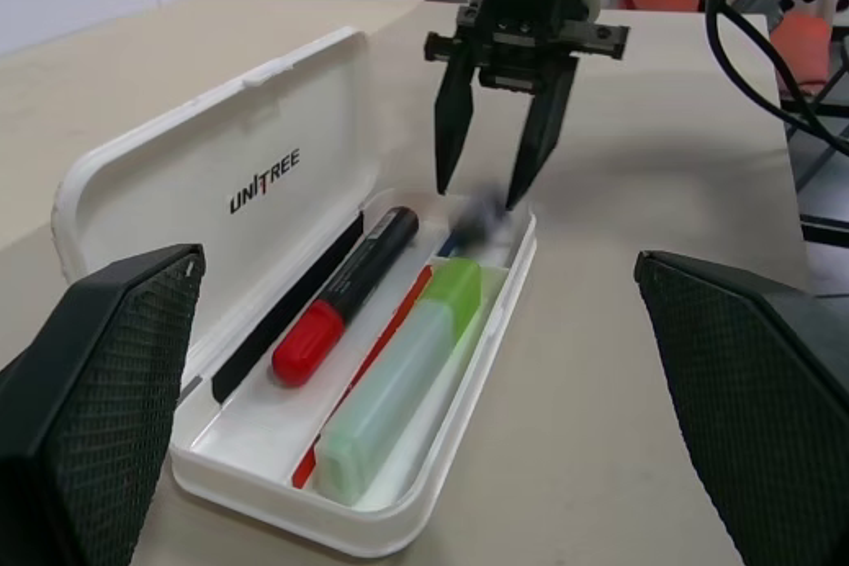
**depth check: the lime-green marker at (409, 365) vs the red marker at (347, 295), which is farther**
The red marker is further away.

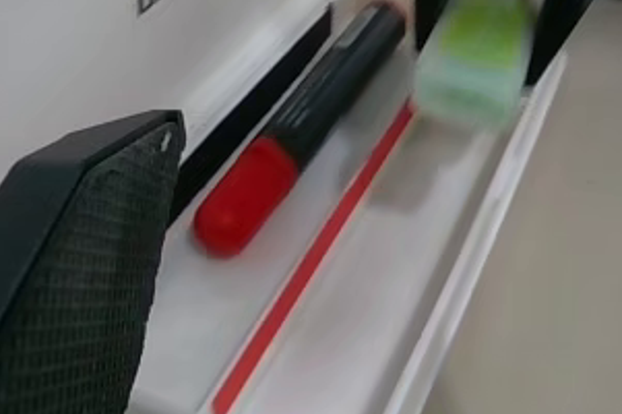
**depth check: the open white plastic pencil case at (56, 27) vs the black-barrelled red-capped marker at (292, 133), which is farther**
The black-barrelled red-capped marker is further away.

